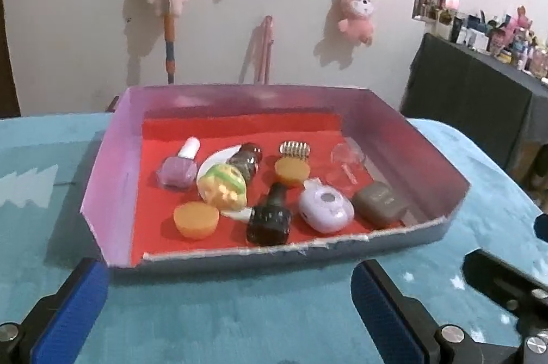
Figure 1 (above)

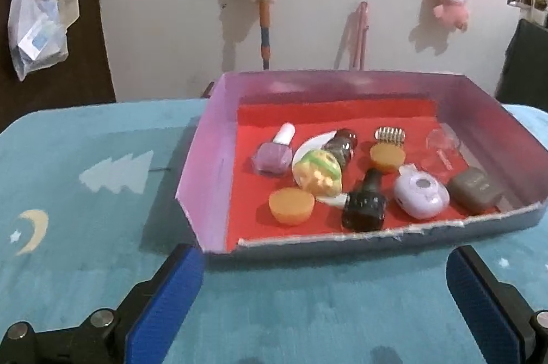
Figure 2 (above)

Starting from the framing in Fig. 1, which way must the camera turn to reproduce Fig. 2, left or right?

left

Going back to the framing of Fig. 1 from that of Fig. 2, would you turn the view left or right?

right

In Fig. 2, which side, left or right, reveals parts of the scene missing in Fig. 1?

left

